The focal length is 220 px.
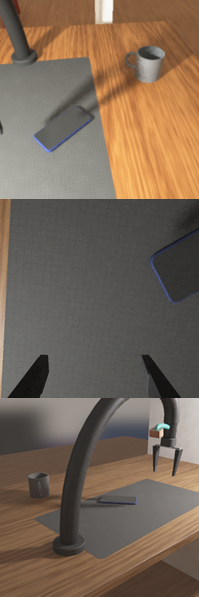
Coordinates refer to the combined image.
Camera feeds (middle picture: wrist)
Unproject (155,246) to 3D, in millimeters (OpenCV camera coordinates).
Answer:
(67, -62, 257)

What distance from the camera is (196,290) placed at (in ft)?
0.872

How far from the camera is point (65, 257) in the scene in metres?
0.253

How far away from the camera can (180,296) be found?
0.874 ft

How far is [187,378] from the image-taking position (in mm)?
308

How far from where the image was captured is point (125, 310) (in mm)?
276

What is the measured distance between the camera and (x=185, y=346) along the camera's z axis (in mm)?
294

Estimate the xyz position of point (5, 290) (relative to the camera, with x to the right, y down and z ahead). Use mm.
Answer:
(-113, -9, 260)

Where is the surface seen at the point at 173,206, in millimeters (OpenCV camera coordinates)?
(86, -107, 246)

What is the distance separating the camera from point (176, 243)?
25.0cm

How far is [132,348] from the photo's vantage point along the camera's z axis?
29.0 centimetres

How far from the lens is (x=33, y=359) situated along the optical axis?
28.5cm
